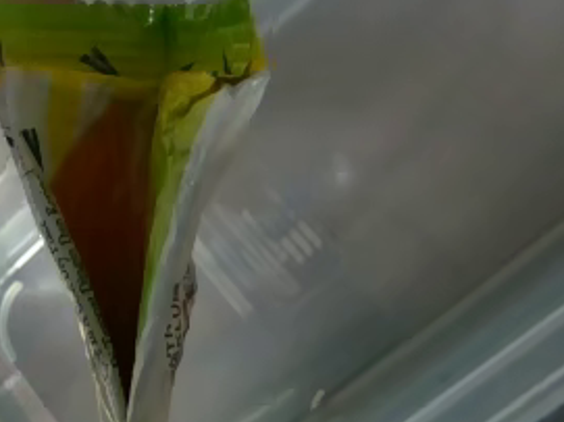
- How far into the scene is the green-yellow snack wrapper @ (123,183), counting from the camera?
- The camera is 0.088 meters from the green-yellow snack wrapper @ (123,183).
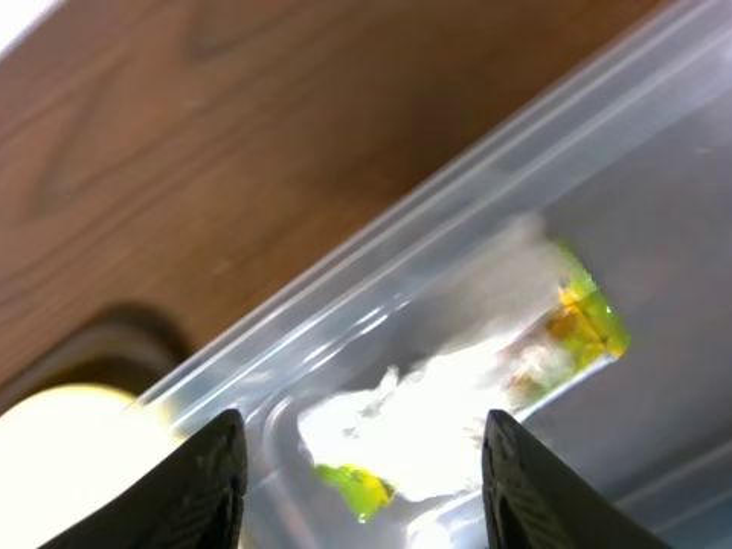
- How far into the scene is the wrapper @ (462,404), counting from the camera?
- The camera is 0.210 meters from the wrapper @ (462,404).
